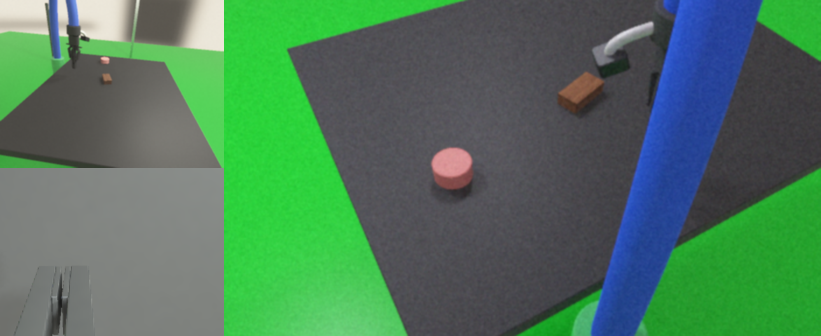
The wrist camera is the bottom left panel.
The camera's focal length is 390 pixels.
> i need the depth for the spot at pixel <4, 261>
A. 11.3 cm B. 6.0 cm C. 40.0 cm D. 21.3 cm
D
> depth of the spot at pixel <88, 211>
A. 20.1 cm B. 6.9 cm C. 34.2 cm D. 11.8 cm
A
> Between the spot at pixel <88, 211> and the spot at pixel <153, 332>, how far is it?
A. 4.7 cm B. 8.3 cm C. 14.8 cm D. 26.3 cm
B
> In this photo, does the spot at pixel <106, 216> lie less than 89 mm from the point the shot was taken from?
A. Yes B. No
B
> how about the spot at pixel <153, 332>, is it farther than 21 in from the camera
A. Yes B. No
B
